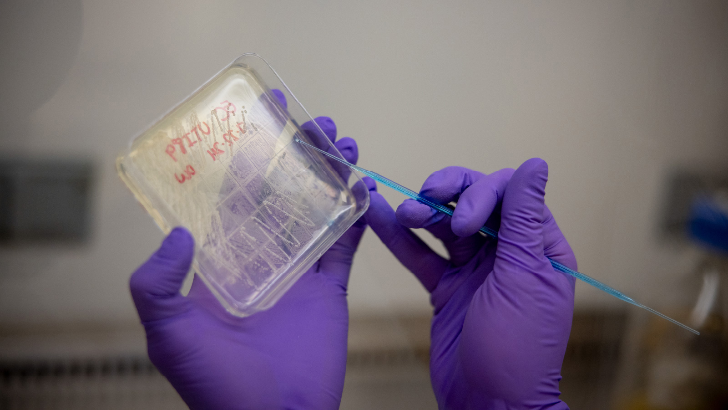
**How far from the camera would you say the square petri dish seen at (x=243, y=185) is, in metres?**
0.208 metres

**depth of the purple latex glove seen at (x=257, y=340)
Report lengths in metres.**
0.217 metres

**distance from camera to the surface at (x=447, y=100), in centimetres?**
28.6 centimetres

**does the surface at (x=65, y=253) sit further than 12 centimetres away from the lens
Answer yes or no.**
Yes

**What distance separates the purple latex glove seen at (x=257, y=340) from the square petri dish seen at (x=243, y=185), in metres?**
0.079 metres

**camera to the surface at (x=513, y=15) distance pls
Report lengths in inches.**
11.2 inches

